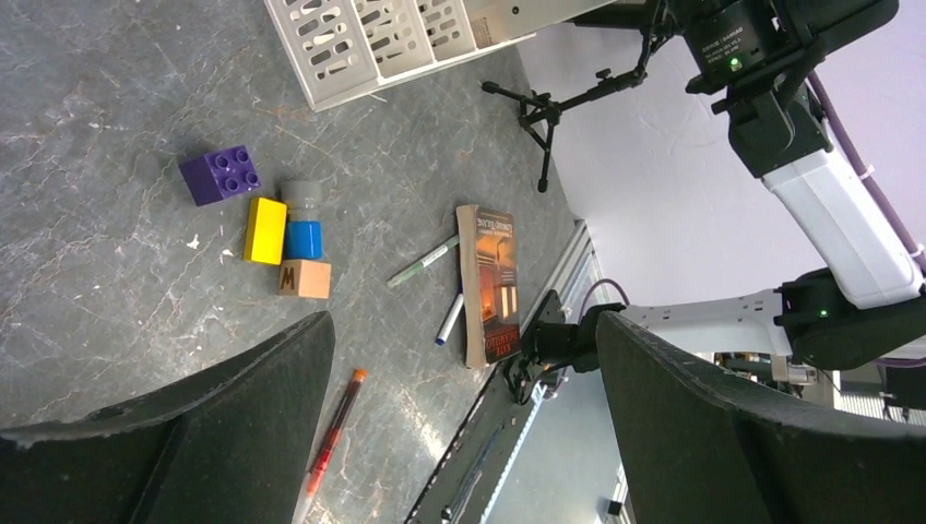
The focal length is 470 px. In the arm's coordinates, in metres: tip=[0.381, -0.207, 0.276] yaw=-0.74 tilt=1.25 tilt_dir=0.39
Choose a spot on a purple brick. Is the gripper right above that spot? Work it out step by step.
Purple brick: at (220, 174)
Going straight down, the gripper lands at: (147, 329)
Error right in the picture ≈ 0.021 m
Error up in the picture ≈ 0.103 m
Picture right, in the arm's axes = (cos(yaw), sin(yaw)) = (cos(-0.74), sin(-0.74)) = (0.738, -0.674)
Picture up, in the arm's axes = (-sin(yaw), cos(yaw)) = (0.674, 0.738)
Move = error right × picture right + error up × picture up = 0.021 × (0.738, -0.674) + 0.103 × (0.674, 0.738) = (0.085, 0.062) m
Goal = tip + move = (0.381, -0.207) + (0.085, 0.062) = (0.466, -0.145) m
Distance to move = √(0.085² + 0.062²) = 0.105 m
Lined up (within 0.02 m)? 0.105 ≥ 0.02, so no
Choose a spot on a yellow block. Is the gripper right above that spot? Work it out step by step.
Yellow block: at (268, 210)
Going straight down, the gripper lands at: (147, 329)
Error right in the picture ≈ 0.072 m
Error up in the picture ≈ 0.094 m
Picture right, in the arm's axes = (cos(yaw), sin(yaw)) = (cos(-0.74), sin(-0.74)) = (0.738, -0.674)
Picture up, in the arm's axes = (-sin(yaw), cos(yaw)) = (0.674, 0.738)
Move = error right × picture right + error up × picture up = 0.072 × (0.738, -0.674) + 0.094 × (0.674, 0.738) = (0.116, 0.021) m
Goal = tip + move = (0.381, -0.207) + (0.116, 0.021) = (0.497, -0.186) m
Distance to move = √(0.116² + 0.021²) = 0.118 m
Lined up (within 0.02 m)? 0.118 ≥ 0.02, so no
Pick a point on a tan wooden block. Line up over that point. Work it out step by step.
Tan wooden block: at (304, 273)
Going straight down, the gripper lands at: (147, 329)
Error right in the picture ≈ 0.098 m
Error up in the picture ≈ 0.044 m
Picture right, in the arm's axes = (cos(yaw), sin(yaw)) = (cos(-0.74), sin(-0.74)) = (0.738, -0.674)
Picture up, in the arm's axes = (-sin(yaw), cos(yaw)) = (0.674, 0.738)
Move = error right × picture right + error up × picture up = 0.098 × (0.738, -0.674) + 0.044 × (0.674, 0.738) = (0.102, -0.034) m
Goal = tip + move = (0.381, -0.207) + (0.102, -0.034) = (0.483, -0.241) m
Distance to move = √(0.102² + (-0.034)²) = 0.108 m
Lined up to begin with (within 0.02 m)? 0.108 ≥ 0.02, so no
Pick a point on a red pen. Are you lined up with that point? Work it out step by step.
Red pen: at (332, 437)
Going straight down, the gripper lands at: (147, 329)
Error right in the picture ≈ 0.152 m
Error up in the picture ≈ -0.094 m
Picture right, in the arm's axes = (cos(yaw), sin(yaw)) = (cos(-0.74), sin(-0.74)) = (0.738, -0.674)
Picture up, in the arm's axes = (-sin(yaw), cos(yaw)) = (0.674, 0.738)
Move = error right × picture right + error up × picture up = 0.152 × (0.738, -0.674) + (-0.094) × (0.674, 0.738) = (0.049, -0.172) m
Goal = tip + move = (0.381, -0.207) + (0.049, -0.172) = (0.430, -0.379) m
Distance to move = √(0.049² + (-0.172)²) = 0.179 m
Lined up (within 0.02 m)? 0.179 ≥ 0.02, so no
